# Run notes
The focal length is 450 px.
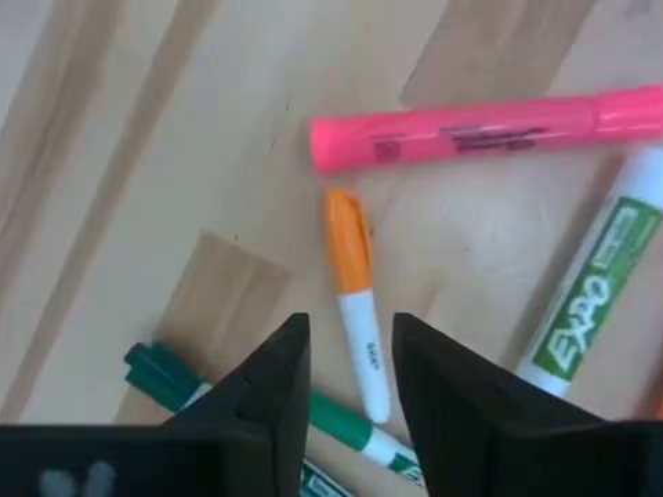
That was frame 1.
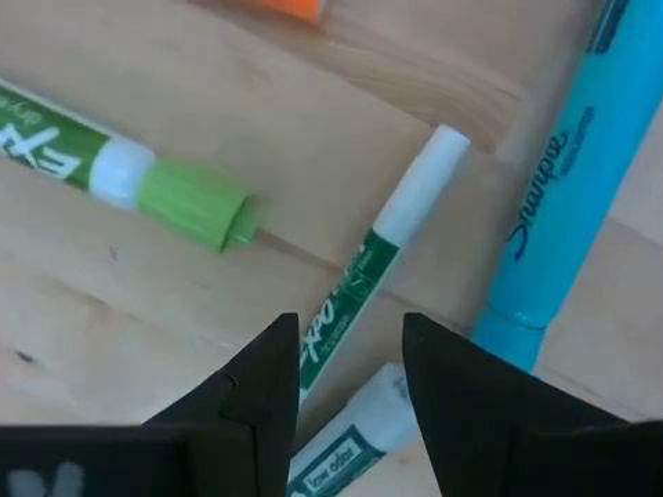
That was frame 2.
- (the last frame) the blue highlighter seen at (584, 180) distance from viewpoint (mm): 97
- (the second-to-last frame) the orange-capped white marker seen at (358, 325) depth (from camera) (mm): 161
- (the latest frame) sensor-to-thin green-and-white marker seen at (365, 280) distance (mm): 116
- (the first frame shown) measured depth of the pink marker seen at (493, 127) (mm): 148
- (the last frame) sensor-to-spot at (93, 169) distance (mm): 105
